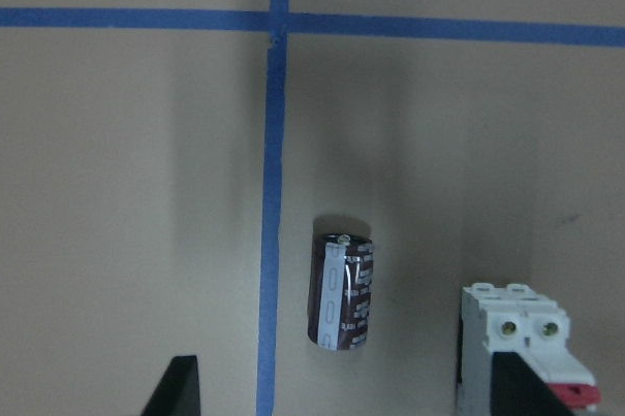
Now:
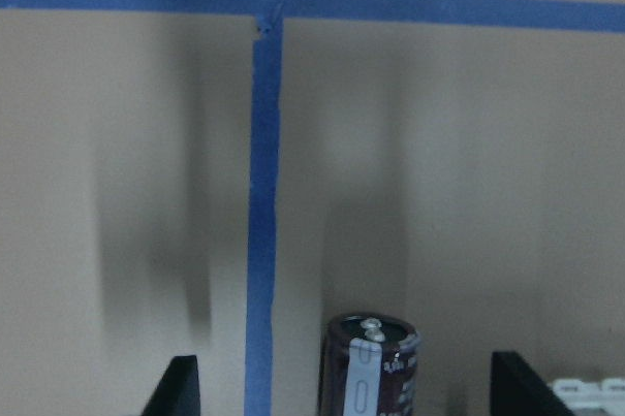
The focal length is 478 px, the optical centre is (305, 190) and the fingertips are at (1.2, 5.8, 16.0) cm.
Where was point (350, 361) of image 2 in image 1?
[326, 256]
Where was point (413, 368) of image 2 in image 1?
[369, 263]
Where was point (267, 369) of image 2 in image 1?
[275, 271]
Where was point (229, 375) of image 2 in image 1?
[251, 274]
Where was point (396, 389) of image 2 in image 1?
[355, 274]
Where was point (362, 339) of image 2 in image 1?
[334, 242]
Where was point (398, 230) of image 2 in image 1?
[365, 178]
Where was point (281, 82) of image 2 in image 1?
[286, 76]
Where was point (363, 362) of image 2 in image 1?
[334, 256]
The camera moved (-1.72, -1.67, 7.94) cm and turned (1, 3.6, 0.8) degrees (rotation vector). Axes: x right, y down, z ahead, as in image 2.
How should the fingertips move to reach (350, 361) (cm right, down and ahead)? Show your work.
Same point in image 1: (326, 256)
Lens distortion: small
With the camera's turn undone = (326, 256) rotated by (-1, -3.6, -0.8) degrees = (297, 264)
Parallax in y = 264 - 361 = -97 px
Pixels from centre = 264 - 190 = 74 px
Depth = (focal length * move down - pixels from centre * move ahead) / parallax = (478 * (-1.67) - 74 * 7.94) / (-97) = (-798.26 - 587.56) / (-97) = -1385.82 / (-97) = 14.3 cm
Right of the camera = (x - centre x) * depth / focal length = (350 - 305) * 14.3 / 478 = 1.3 cm
Down from the camera = (y - centre y) * depth / focal length = (361 - 190) * 14.3 / 478 = 5.1 cm
From the fingertips = (right, down, depth) - fingertips = (1.3, 5.1, 14.3) - (1.2, 5.8, 16.0) = (0.1, -0.7, -1.7) cm
Between the fingers? yes
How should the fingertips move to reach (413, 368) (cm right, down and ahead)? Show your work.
Same point in image 1: (369, 263)
Lens distortion: small
With the camera's turn undone = (369, 263) rotated by (-1, -3.6, -0.8) degrees = (340, 270)
Parallax in y = 270 - 368 = -98 px
Pixels from centre = 270 - 190 = 80 px
Depth = (focal length * move down - pixels from centre * move ahead) / parallax = (478 * (-1.67) - 80 * 7.94) / (-98) = (-798.26 - 635.2) / (-98) = -1433.46 / (-98) = 14.6 cm
Right of the camera = (x - centre x) * depth / focal length = (413 - 305) * 14.6 / 478 = 3.3 cm
Down from the camera = (y - centre y) * depth / focal length = (368 - 190) * 14.6 / 478 = 5.4 cm
From the fingertips = (right, down, depth) - fingertips = (3.3, 5.4, 14.6) - (1.2, 5.8, 16.0) = (2.1, -0.4, -1.4) cm
Between the fingers? maybe
